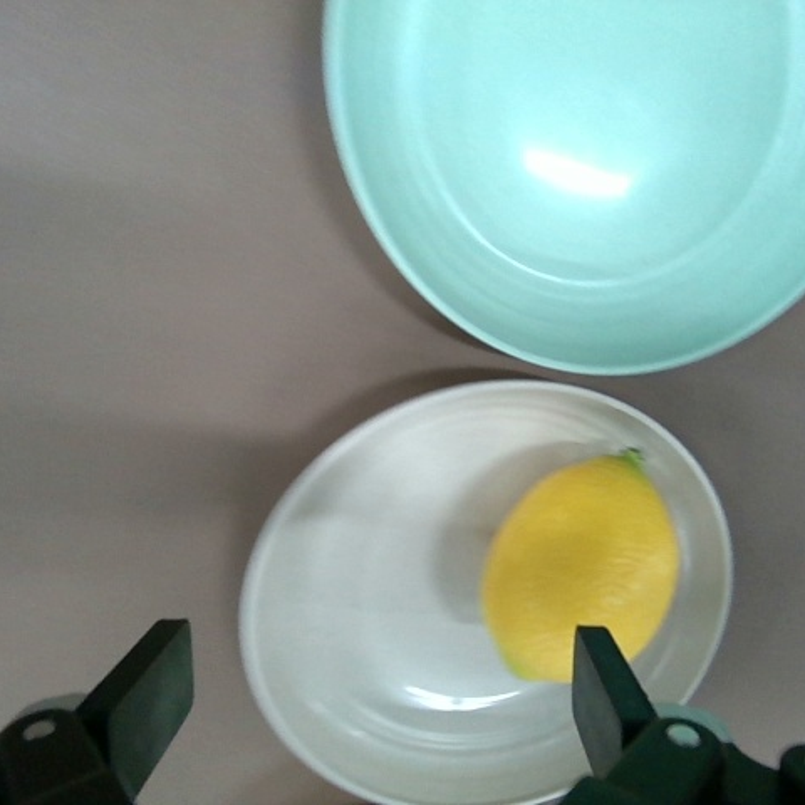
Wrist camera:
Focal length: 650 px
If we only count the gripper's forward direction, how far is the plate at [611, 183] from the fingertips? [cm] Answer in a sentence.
The forward distance from the fingertips along the approach axis to the plate at [611, 183] is 8.5cm.
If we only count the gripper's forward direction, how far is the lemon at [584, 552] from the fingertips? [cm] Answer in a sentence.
The forward distance from the fingertips along the approach axis to the lemon at [584, 552] is 5.4cm.
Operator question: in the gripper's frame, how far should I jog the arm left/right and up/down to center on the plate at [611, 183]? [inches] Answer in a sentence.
In the gripper's frame, pointing the fingers straight at the plate at [611, 183] calls for a shift of 3.1in to the right and 5.4in up.
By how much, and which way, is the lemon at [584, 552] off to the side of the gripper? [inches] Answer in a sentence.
The lateral move that lines the hand up with the lemon at [584, 552] is 2.5in to the right.
